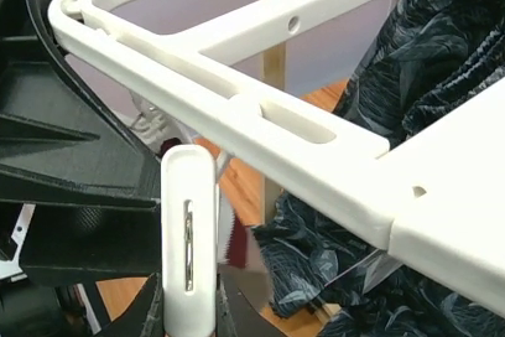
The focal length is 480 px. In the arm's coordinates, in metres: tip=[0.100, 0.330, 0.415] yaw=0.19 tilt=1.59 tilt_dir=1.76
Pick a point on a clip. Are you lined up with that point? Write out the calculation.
Clip: at (187, 240)
Where the gripper would land if lowered straight down: (191, 291)
Offset right in the image ≈ 0.002 m
Offset up in the image ≈ -0.004 m
Image right, in the arm's axes = (cos(yaw), sin(yaw)) = (cos(0.19), sin(0.19)) = (0.982, 0.189)
Image up, in the arm's axes = (-sin(yaw), cos(yaw)) = (-0.189, 0.982)
Move = offset right × image right + offset up × image up = 0.002 × (0.982, 0.189) + (-0.004) × (-0.189, 0.982) = (0.003, -0.004) m
Target = tip + move = (0.100, 0.330) + (0.003, -0.004) = (0.103, 0.326) m
Distance to move = √(0.003² + (-0.004)²) = 0.005 m
Lined up (within 0.02 m)? 0.005 < 0.02, so yes
